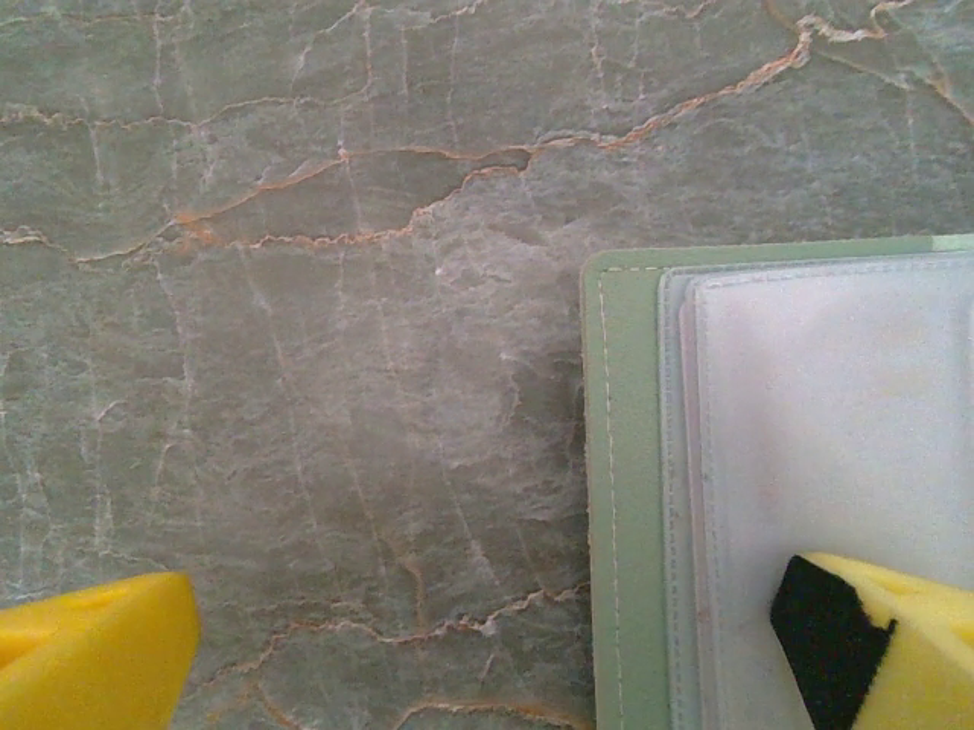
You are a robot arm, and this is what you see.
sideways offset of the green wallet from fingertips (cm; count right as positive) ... 2.3
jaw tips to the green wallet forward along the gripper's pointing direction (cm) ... 3.4
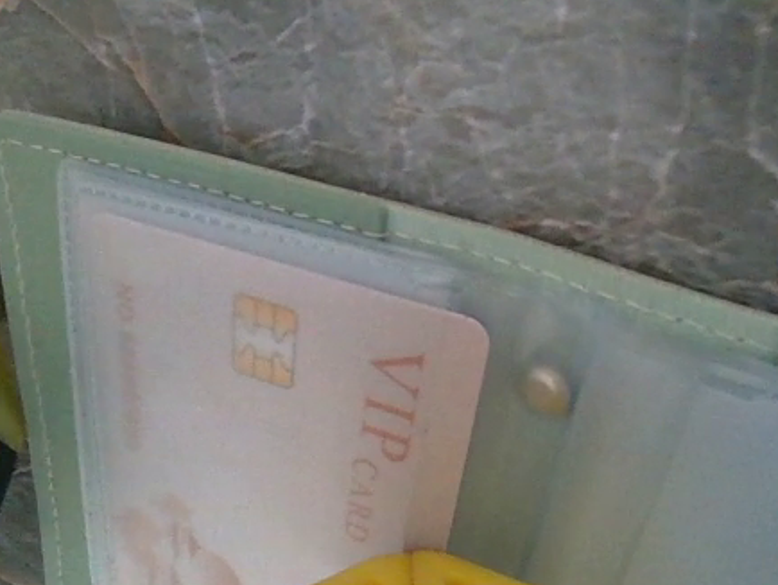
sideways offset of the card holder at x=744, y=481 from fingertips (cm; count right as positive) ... 3.6
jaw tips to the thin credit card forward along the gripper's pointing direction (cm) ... 1.3
